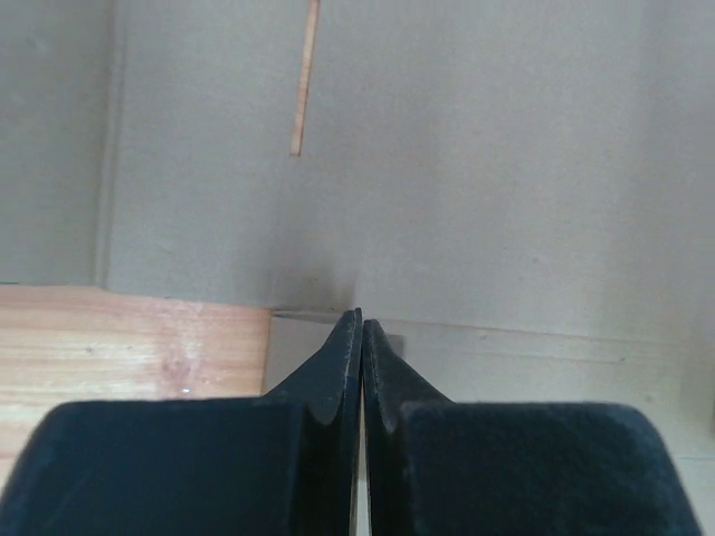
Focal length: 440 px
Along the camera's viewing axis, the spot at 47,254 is 15.5cm out.
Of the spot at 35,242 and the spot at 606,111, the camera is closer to the spot at 35,242.
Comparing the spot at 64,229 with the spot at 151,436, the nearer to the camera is the spot at 151,436.
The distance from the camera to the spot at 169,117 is 15.8cm.
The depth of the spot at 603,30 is 19.2cm.
